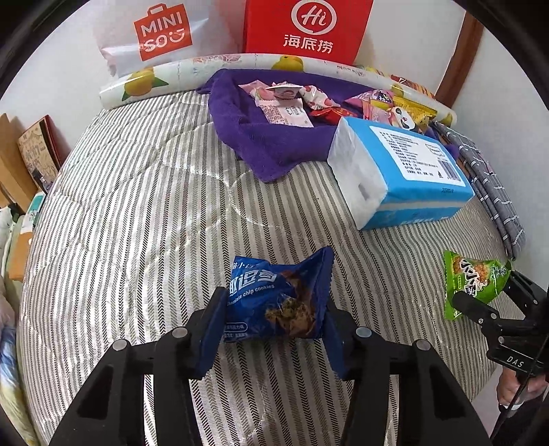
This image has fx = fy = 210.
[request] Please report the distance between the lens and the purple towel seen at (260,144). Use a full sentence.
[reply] The photo places the purple towel seen at (260,144) at a depth of 16.0 centimeters.
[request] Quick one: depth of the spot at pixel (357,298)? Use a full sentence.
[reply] The spot at pixel (357,298) sits 13.6 centimeters from the camera.
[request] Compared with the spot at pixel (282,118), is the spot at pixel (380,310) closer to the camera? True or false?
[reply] True
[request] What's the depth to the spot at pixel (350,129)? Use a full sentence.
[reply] The depth at the spot at pixel (350,129) is 14.9 centimeters.
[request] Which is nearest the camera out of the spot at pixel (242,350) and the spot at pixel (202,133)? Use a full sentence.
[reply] Of the spot at pixel (242,350) and the spot at pixel (202,133), the camera is closer to the spot at pixel (242,350).
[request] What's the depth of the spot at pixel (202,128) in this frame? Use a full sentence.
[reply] Measured from the camera, the spot at pixel (202,128) is 21.7 centimeters away.
